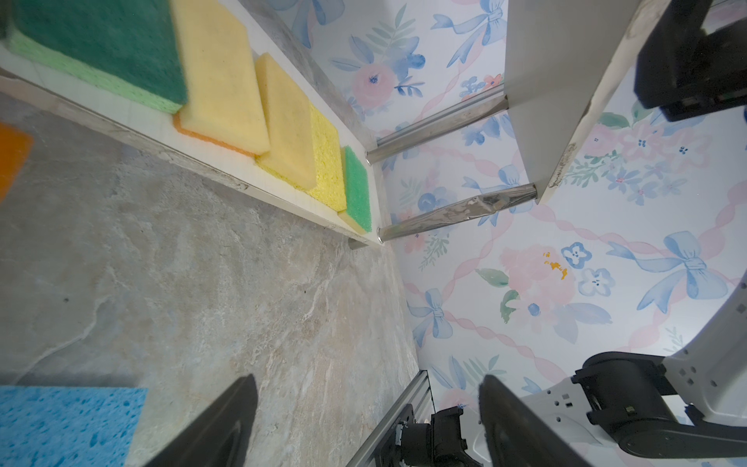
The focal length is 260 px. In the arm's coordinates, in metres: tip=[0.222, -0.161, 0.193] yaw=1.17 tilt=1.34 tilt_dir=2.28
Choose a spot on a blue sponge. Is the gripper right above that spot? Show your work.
Blue sponge: pixel (63, 427)
Going straight down, the gripper lands at: (115, 410)
Gap right in the image: about -0.020 m
Gap up in the image: about -0.007 m
Image right, in the arm's axes = (cos(yaw), sin(yaw)) = (cos(1.17), sin(1.17)) = (0.390, 0.921)
Image up, in the arm's axes = (-sin(yaw), cos(yaw)) = (-0.921, 0.390)
Move = gap right * image right + gap up * image up = -0.020 * (0.390, 0.921) + (-0.007) * (-0.921, 0.390) = (-0.001, -0.021) m
New position = tip + move = (0.222, -0.161) + (-0.001, -0.021) = (0.221, -0.182) m
Length of the move = sqrt((-0.001)^2 + (-0.021)^2) = 0.021 m
Lined up (within 0.02 m)? 0.021 >= 0.02, so no
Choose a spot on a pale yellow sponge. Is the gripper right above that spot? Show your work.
Pale yellow sponge: pixel (289, 159)
Going straight down, the gripper lands at: (115, 410)
Gap right in the image: about 0.025 m
Gap up in the image: about 0.197 m
Image right, in the arm's axes = (cos(yaw), sin(yaw)) = (cos(1.17), sin(1.17)) = (0.390, 0.921)
Image up, in the arm's axes = (-sin(yaw), cos(yaw)) = (-0.921, 0.390)
Move = gap right * image right + gap up * image up = 0.025 * (0.390, 0.921) + 0.197 * (-0.921, 0.390) = (-0.172, 0.100) m
New position = tip + move = (0.222, -0.161) + (-0.172, 0.100) = (0.050, -0.061) m
Length of the move = sqrt((-0.172)^2 + 0.100^2) = 0.199 m
Lined up (within 0.02 m)? 0.199 >= 0.02, so no
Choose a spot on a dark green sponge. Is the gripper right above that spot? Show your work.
Dark green sponge: pixel (107, 41)
Going straight down, the gripper lands at: (115, 410)
Gap right in the image: about -0.104 m
Gap up in the image: about 0.151 m
Image right, in the arm's axes = (cos(yaw), sin(yaw)) = (cos(1.17), sin(1.17)) = (0.390, 0.921)
Image up, in the arm's axes = (-sin(yaw), cos(yaw)) = (-0.921, 0.390)
Move = gap right * image right + gap up * image up = -0.104 * (0.390, 0.921) + 0.151 * (-0.921, 0.390) = (-0.180, -0.037) m
New position = tip + move = (0.222, -0.161) + (-0.180, -0.037) = (0.042, -0.198) m
Length of the move = sqrt((-0.180)^2 + (-0.037)^2) = 0.184 m
Lined up (within 0.02 m)? 0.184 >= 0.02, so no
